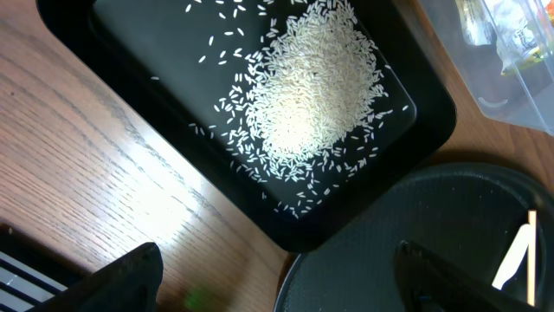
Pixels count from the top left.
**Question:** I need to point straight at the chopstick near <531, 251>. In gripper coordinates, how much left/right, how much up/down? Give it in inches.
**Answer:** Right by 11.7 inches, down by 6.9 inches.

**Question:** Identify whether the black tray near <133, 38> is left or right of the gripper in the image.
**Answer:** Left.

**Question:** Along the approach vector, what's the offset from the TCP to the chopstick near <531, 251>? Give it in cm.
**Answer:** Around 17.7 centimeters.

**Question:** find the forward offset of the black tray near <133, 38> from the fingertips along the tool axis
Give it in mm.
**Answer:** Around 164 millimeters.

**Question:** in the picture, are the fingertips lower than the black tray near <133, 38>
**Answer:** Yes.

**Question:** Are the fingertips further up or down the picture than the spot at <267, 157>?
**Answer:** Down.

